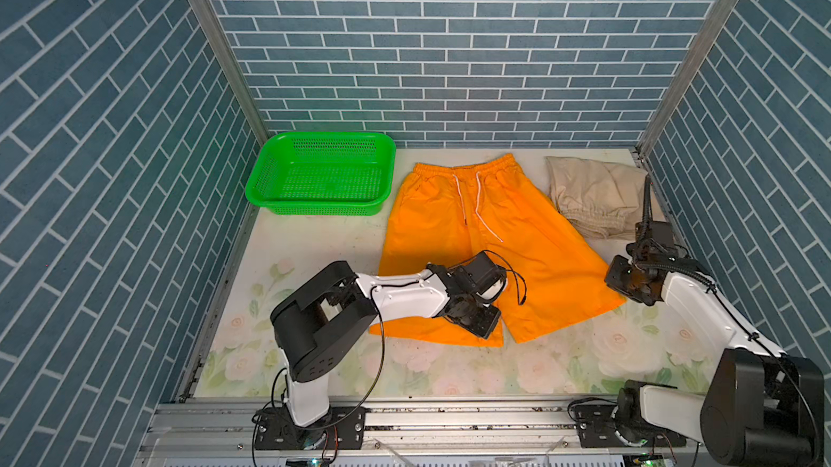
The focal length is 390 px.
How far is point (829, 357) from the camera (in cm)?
67.6
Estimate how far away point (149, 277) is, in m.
0.764
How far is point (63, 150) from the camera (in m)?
0.590
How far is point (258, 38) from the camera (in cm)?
100.0
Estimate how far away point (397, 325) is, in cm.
87.1
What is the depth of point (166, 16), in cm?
81.7
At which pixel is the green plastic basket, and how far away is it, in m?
(302, 173), 1.182 m
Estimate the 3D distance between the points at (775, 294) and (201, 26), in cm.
139.0
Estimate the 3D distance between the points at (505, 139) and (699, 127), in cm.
52.6
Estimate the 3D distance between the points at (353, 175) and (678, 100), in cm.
96.5
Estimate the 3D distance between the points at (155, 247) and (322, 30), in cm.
61.4
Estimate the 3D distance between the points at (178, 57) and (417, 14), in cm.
54.2
